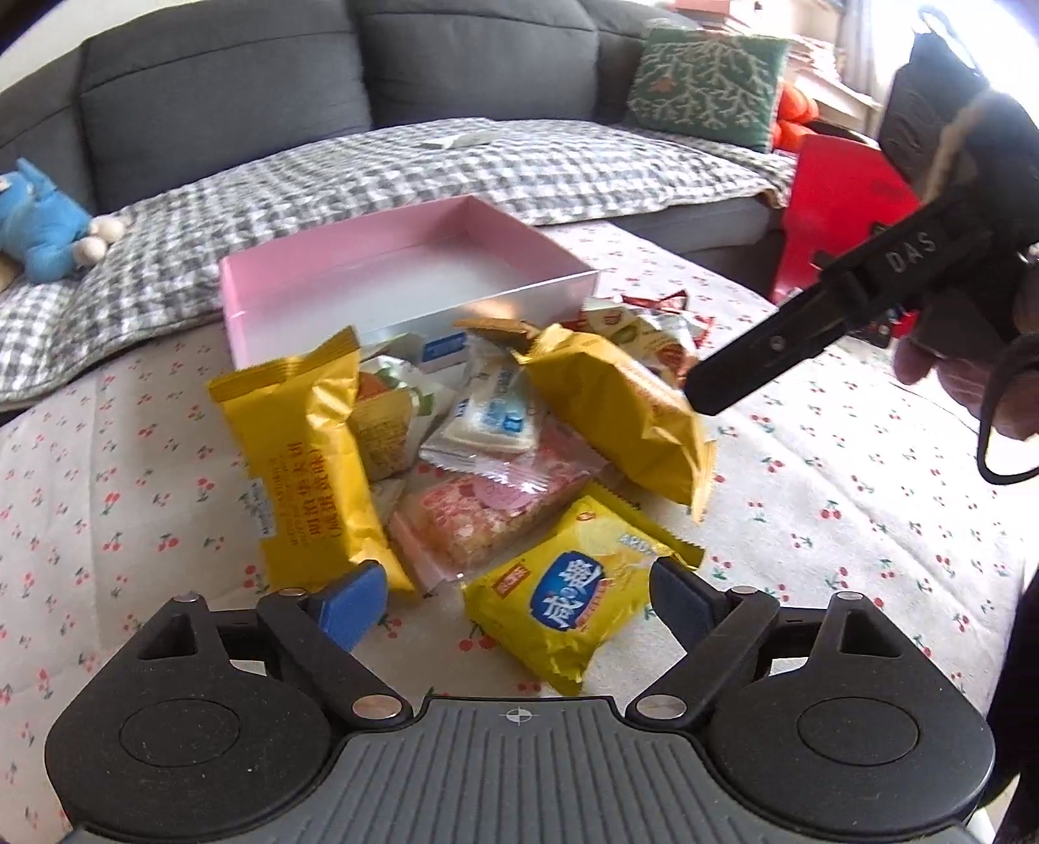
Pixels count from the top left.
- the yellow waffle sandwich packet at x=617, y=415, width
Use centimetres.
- 4.7 cm
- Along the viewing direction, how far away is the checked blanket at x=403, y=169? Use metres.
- 0.464 m
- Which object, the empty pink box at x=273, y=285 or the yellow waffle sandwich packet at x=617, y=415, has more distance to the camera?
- the empty pink box
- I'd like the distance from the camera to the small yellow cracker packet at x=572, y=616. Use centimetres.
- 16.7 cm
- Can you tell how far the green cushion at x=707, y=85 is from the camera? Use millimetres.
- 839 mm
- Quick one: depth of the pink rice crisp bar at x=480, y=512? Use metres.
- 0.199 m
